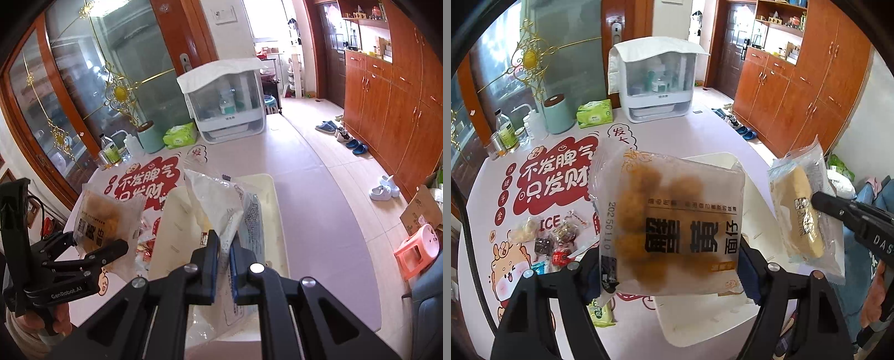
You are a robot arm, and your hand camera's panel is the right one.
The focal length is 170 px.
Q: Measure the spot at x=642, y=77 to the white tray near x=700, y=324, straight line.
A: 111 centimetres
B: 35 centimetres
C: 20 centimetres
D: 62 centimetres
A: D
Q: Which is further off, the table near x=645, y=327 or the spot at x=700, y=68?
A: the table near x=645, y=327
B: the spot at x=700, y=68
A: B
Q: how far away is the table near x=645, y=327 from the spot at x=669, y=121
A: 30 centimetres
B: 120 centimetres
C: 15 centimetres
D: 60 centimetres
A: D
Q: What's the distance to the white tray near x=700, y=324 from the camera position?
A: 22 centimetres
B: 14 centimetres
C: 55 centimetres
D: 35 centimetres
A: A
Q: What depth would a depth sensor at the camera report for the spot at x=757, y=157?
A: 23 centimetres
B: 106 centimetres
C: 49 centimetres
A: C
Q: Let me know the depth of the spot at x=552, y=125.
A: 100 centimetres
B: 23 centimetres
C: 48 centimetres
D: 11 centimetres
A: C
Q: From where the camera is, is the spot at x=642, y=77 the more distant one compared to the spot at x=684, y=194?
A: No
B: Yes
A: B
Q: how far away is the spot at x=553, y=98 from the camera in this shot
A: 44 centimetres
B: 20 centimetres
A: A
